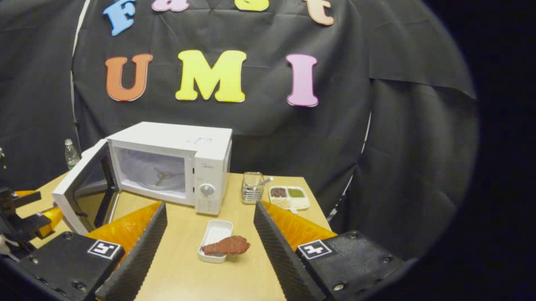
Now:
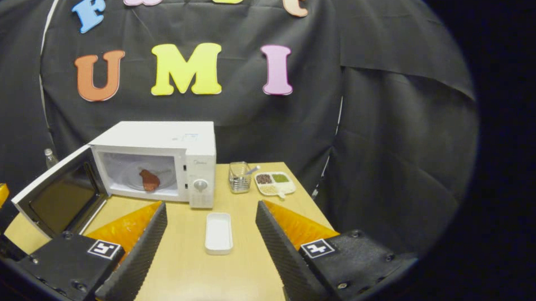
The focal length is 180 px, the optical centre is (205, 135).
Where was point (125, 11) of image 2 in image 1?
[153, 16]
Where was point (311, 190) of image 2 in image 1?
[329, 209]
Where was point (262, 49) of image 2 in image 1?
[288, 57]
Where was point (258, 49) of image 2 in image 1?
[283, 58]
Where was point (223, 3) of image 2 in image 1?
[248, 10]
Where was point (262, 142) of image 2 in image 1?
[283, 154]
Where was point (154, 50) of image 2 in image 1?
[181, 55]
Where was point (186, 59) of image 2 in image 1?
[211, 65]
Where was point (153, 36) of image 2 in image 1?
[180, 41]
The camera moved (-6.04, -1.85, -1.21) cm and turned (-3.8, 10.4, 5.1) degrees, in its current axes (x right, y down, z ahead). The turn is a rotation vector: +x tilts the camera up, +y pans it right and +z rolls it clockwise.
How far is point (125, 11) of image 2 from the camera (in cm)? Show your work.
Same point in image 1: (153, 16)
Lens distortion: too large to triangulate
Depth ≈ 68.1 cm
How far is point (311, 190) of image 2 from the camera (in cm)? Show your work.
Same point in image 1: (329, 209)
Lens distortion: too large to triangulate
Depth ≈ 111.5 cm
